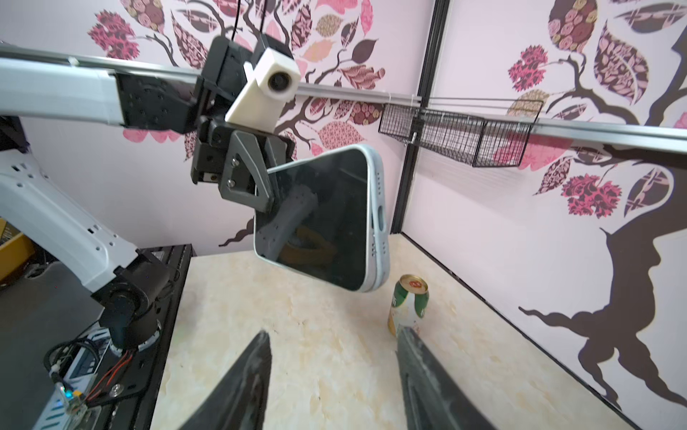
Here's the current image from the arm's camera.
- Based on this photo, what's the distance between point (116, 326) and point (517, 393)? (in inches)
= 26.4
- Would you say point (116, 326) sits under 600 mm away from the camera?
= yes
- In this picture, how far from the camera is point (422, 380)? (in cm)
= 7.1
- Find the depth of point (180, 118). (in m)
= 0.280
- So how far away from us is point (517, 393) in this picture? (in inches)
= 16.6
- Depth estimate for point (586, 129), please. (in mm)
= 442
